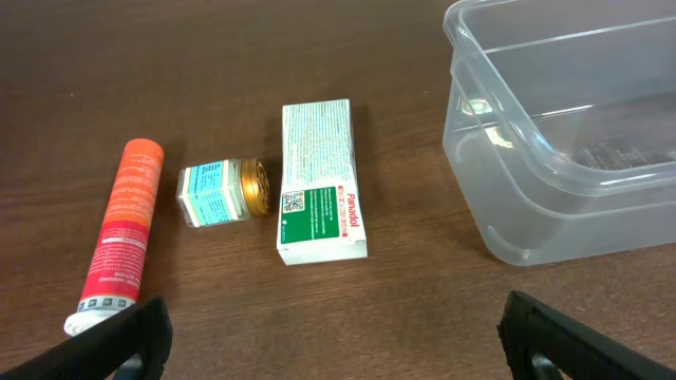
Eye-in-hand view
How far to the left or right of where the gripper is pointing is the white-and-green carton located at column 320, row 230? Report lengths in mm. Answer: I need to move sideways to line up with the white-and-green carton located at column 320, row 230, and the move is 11 mm to the left.
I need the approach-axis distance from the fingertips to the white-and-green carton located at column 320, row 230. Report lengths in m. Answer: Projected onto the approach axis, the distance from the fingertips to the white-and-green carton located at column 320, row 230 comes to 0.097 m.
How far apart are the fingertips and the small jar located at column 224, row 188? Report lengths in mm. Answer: Measured from the fingertips, the small jar located at column 224, row 188 is 141 mm away.
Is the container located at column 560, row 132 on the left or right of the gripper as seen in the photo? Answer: From the hand's current position, the container located at column 560, row 132 is to the right.
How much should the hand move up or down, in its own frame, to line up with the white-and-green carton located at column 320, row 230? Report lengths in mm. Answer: The TCP, moving up or down in the gripper's frame to center on the white-and-green carton located at column 320, row 230, needs to go 36 mm down.
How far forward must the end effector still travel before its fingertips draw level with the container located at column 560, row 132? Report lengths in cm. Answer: The container located at column 560, row 132 lies ahead of the gripper tips, along the gripper axis, by 18.0 cm.
